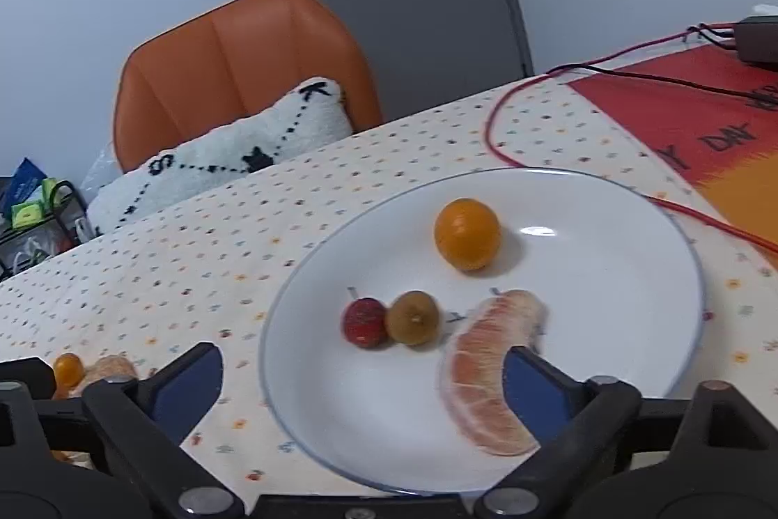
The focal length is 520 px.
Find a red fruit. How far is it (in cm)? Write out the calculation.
Position in the image: (363, 322)
Endpoints: (364, 297), (364, 349)
Size in the image = 349 - 297 = 52 px
Physical size ~ 2.6 cm
Distance from the camera = focal length * physical size / size in the image = 520 * 2.6 / 52 = 26.0 cm
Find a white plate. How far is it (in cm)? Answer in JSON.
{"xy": [611, 214], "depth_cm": 24.8}
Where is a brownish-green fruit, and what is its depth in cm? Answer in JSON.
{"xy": [414, 318], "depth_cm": 24.3}
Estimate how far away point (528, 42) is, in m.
1.803
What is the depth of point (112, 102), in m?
1.774
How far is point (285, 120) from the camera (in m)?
0.841
